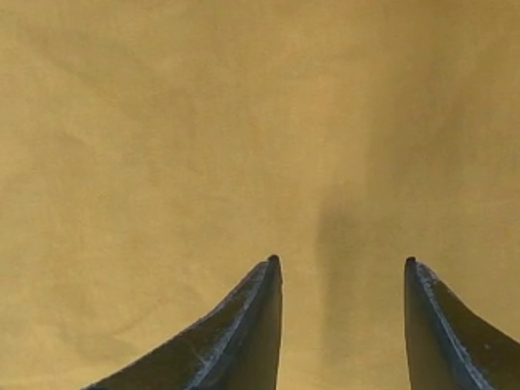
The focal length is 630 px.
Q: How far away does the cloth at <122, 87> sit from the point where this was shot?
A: Approx. 0.183 metres
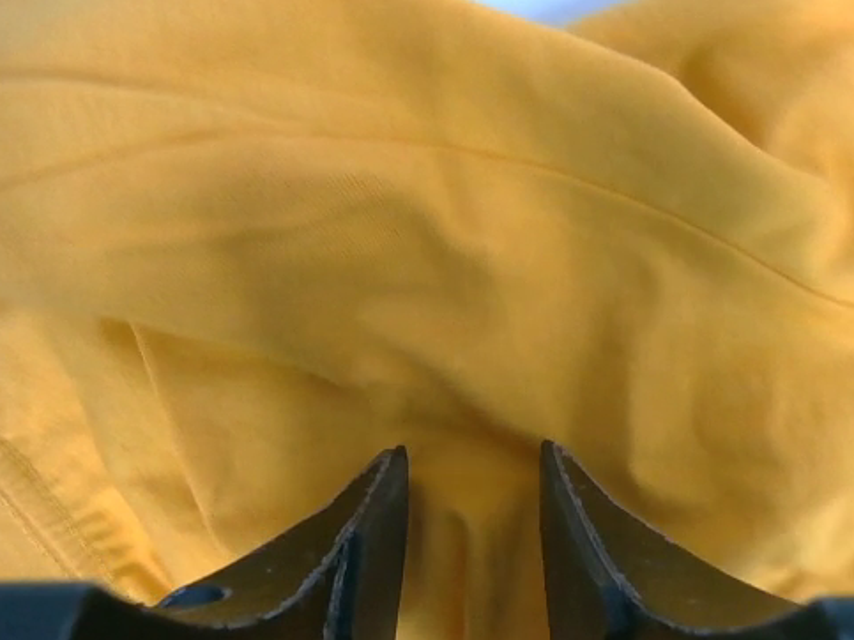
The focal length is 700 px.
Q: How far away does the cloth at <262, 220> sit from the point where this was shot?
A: Approx. 0.122 metres
